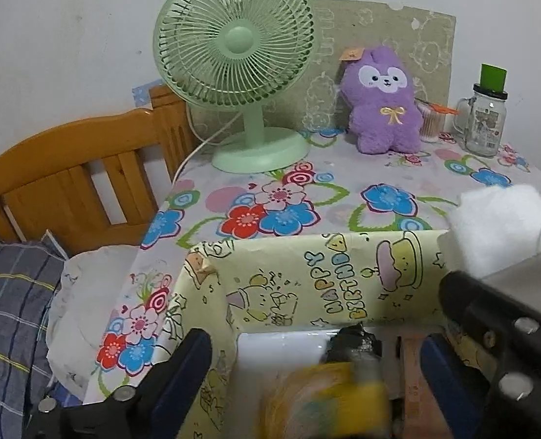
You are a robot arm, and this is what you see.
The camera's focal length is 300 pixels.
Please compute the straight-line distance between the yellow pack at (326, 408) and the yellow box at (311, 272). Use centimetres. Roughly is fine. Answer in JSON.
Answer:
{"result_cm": 8}
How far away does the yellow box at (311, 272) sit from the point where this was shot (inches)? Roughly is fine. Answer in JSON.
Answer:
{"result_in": 7}
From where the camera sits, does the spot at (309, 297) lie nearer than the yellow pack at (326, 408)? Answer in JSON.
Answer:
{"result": false}
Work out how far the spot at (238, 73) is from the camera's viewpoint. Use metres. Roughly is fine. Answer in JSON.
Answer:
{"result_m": 0.36}
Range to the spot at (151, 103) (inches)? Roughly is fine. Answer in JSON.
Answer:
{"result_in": 23}
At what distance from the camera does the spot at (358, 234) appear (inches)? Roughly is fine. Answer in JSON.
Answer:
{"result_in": 7}
